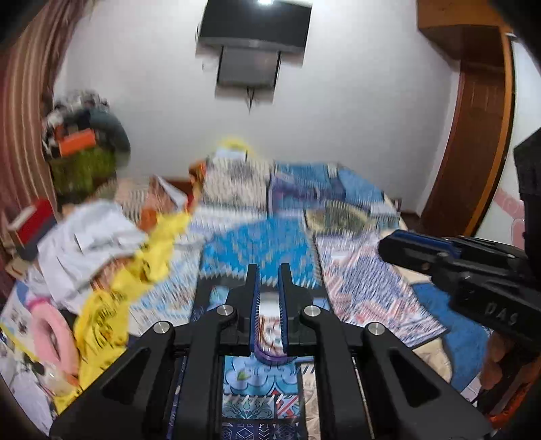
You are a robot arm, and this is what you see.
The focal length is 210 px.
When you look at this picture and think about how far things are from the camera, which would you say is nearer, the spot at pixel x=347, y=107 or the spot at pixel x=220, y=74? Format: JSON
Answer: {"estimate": "spot at pixel x=220, y=74"}
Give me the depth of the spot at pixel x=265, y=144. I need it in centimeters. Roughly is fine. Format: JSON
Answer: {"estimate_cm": 150}
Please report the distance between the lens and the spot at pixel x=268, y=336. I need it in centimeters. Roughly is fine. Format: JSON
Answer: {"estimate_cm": 23}
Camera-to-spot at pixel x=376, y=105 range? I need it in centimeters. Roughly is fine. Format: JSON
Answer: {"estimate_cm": 138}
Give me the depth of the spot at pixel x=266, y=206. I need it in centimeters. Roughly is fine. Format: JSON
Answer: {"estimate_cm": 68}
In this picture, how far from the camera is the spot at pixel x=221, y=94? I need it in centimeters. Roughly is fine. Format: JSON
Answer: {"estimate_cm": 125}
